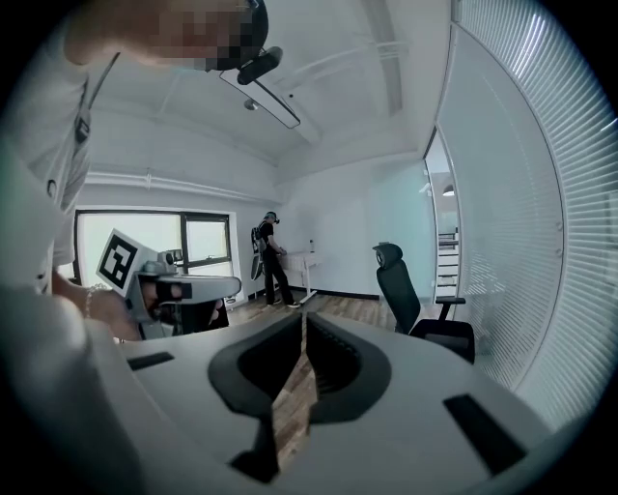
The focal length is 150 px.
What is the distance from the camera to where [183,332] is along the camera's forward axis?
0.509 ft

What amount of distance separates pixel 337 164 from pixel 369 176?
692 mm

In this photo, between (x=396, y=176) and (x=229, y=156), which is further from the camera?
(x=229, y=156)

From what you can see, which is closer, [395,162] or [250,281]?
[395,162]

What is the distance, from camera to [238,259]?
2.729 m

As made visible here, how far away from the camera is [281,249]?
259.3 centimetres

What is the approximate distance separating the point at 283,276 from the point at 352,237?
1.448 metres

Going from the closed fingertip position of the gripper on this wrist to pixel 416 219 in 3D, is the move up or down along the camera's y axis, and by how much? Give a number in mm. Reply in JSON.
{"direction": "up", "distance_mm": 419}

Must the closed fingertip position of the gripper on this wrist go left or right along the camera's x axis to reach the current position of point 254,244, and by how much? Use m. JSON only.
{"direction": "left", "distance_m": 0.973}

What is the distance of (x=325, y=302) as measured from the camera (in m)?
2.611

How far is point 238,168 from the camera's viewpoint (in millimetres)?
2591

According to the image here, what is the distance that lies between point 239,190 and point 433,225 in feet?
10.534

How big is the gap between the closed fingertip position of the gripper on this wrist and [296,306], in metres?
2.634

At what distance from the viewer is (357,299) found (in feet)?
8.470

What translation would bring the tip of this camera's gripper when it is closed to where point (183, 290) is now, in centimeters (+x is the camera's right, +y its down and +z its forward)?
(-14.2, 0.4, 3.2)

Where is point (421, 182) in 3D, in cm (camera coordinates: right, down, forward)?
(181.9, -97.6, 189.8)

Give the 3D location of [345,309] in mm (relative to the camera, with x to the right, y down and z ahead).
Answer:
(613, 1116, 2262)

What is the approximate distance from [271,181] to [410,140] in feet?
10.115

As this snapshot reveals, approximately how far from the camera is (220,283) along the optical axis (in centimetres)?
16.5

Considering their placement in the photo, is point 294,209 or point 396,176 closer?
point 396,176

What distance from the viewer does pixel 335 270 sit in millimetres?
2812

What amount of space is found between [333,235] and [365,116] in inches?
99.26

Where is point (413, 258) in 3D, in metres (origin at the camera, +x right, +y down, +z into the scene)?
(1.714, 0.256, 2.063)

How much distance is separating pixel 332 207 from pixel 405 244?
1.449 metres

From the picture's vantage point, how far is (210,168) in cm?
208.7
